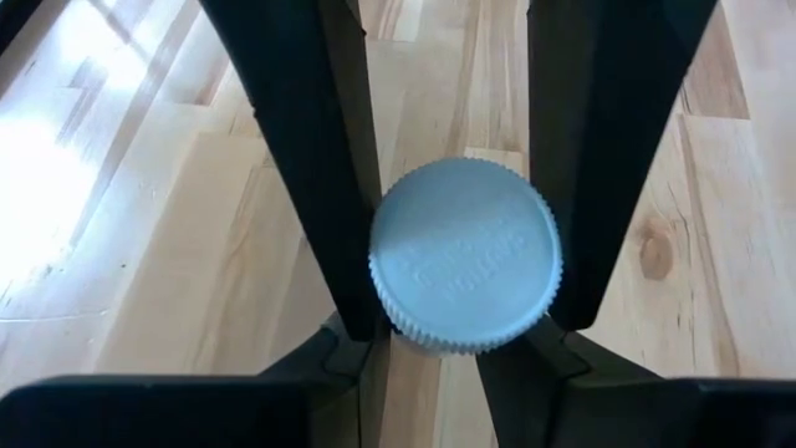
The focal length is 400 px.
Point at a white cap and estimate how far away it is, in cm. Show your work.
Position in the image: (465, 244)
Opposite edges: (432, 163), (498, 345)
Apparent size = √((498 − 432)² + (345 − 163)²) = 194 px
True size ≈ 3.3 cm
Distance from the camera = focal length × true size / apparent size = 400 × 3.3 / 194 = 6.8 cm
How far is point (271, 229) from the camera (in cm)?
23.4
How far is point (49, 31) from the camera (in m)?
0.318
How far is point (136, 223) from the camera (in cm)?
24.0
